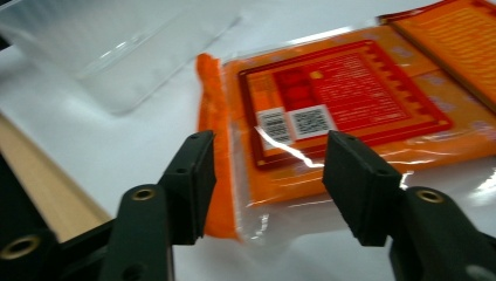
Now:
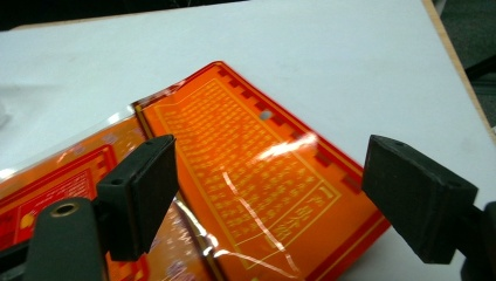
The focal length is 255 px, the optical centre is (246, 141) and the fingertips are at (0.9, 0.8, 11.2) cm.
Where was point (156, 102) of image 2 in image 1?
[403, 19]
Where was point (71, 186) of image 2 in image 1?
[346, 61]
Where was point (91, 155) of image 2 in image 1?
[355, 44]
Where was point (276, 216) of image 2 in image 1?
out of view
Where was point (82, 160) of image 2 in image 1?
[347, 47]
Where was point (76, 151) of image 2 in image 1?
[337, 41]
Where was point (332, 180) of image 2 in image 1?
out of view
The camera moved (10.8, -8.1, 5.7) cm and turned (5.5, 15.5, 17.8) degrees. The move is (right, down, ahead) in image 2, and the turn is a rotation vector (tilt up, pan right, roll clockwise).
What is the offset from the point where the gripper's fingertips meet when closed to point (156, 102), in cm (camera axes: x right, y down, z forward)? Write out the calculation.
Same point in image 1: (403, 19)
Lens distortion: small
Without the rotation = (403, 19) rotated by (-5.5, -15.5, -17.8) degrees = (283, 31)
Disparity in x = 283 - 156 = 127 px
Pixels from centre = 283 - 246 = 37 px
Depth = (focal length * move right - pixels from centre * move ahead) / disparity = (255 * 10.8 - 37 * 5.7) / 127 = (2754 - 210.9) / 127 = 2543.1 / 127 = 20.0 cm
Right of the camera = (x - centre x) * depth / focal length = (156 - 246) * 20.0 / 255 = -7.1 cm
Down from the camera = (y - centre y) * depth / focal length = (102 - 141) * 20.0 / 255 = -3.1 cm
From the fingertips = (right, down, depth) - fingertips = (-7.1, -3.1, 20.0) - (0.9, 0.8, 11.2) = (-8.0, -3.9, 8.8) cm
Between the fingers? no
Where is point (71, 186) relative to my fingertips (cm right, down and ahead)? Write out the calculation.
Same point in image 1: (346, 61)
Lens distortion: small
Without the rotation = (346, 61) rotated by (-5.5, -15.5, -17.8) degrees = (249, 76)
Disparity in x = 249 - 71 = 178 px
Pixels from centre = 249 - 246 = 3 px
Depth = (focal length * move right - pixels from centre * move ahead) / disparity = (255 * 10.8 - 3 * 5.7) / 178 = (2754 - 17.1) / 178 = 2736.9 / 178 = 15.4 cm
Right of the camera = (x - centre x) * depth / focal length = (71 - 246) * 15.4 / 255 = -10.6 cm
Down from the camera = (y - centre y) * depth / focal length = (186 - 141) * 15.4 / 255 = 2.7 cm
From the fingertips = (right, down, depth) - fingertips = (-10.6, 2.7, 15.4) - (0.9, 0.8, 11.2) = (-11.5, 1.9, 4.2) cm
Between the fingers? no
